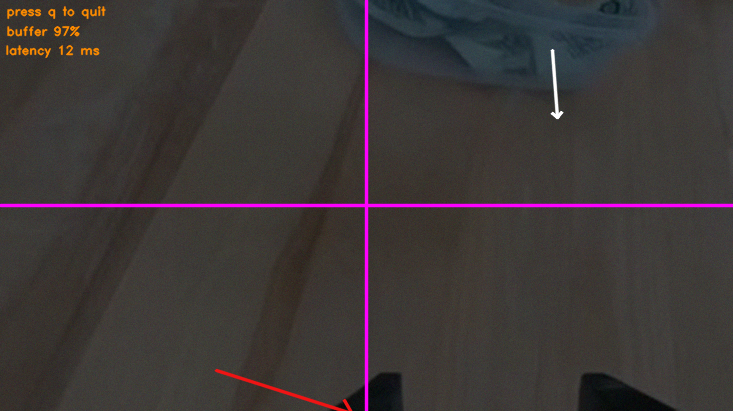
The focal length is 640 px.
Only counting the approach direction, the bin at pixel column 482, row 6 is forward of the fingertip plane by 17.4 centimeters.
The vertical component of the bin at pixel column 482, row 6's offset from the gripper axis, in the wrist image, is 7.3 centimeters up.
